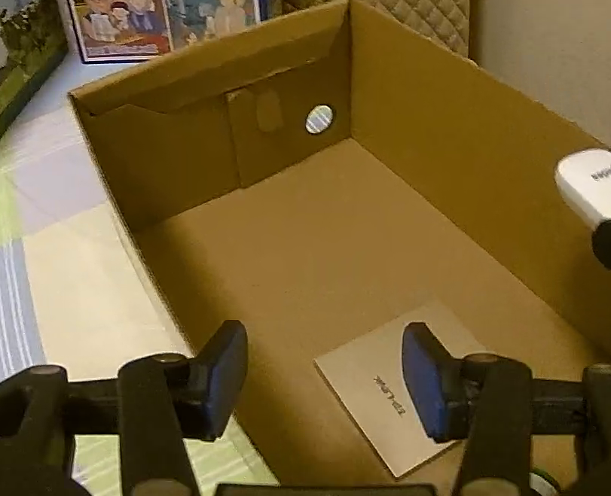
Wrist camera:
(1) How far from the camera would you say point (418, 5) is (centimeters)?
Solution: 74 centimeters
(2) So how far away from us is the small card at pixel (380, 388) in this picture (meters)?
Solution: 0.30 meters
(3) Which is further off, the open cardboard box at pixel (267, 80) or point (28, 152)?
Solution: point (28, 152)
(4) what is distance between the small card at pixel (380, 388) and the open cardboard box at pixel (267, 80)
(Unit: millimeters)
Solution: 216 millimeters
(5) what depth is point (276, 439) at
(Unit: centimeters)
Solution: 29 centimeters
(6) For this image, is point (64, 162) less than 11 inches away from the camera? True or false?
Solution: false
